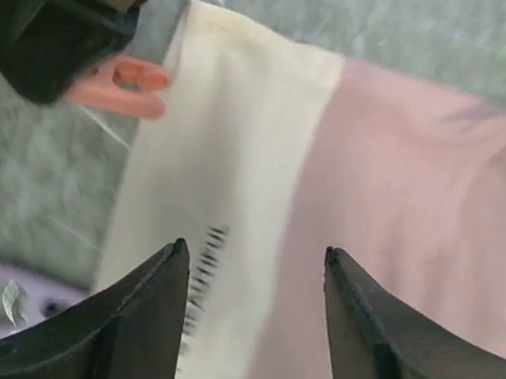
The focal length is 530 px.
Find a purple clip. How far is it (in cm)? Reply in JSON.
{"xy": [42, 297], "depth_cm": 21.2}
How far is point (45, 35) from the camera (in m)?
0.165
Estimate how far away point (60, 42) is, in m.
0.168
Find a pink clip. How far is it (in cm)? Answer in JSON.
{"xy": [103, 91], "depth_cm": 20.3}
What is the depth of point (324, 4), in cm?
26.3
